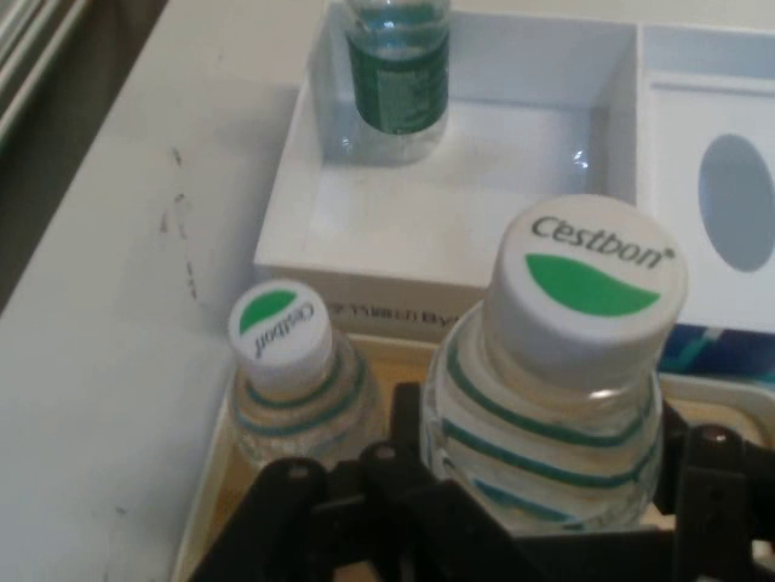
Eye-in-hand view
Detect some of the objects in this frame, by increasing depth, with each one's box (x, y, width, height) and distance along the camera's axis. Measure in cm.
1. beige tray: [172, 336, 603, 246], 39.5 cm
2. white box: [637, 27, 138, 306], 40.9 cm
3. white box: [254, 4, 521, 337], 51.4 cm

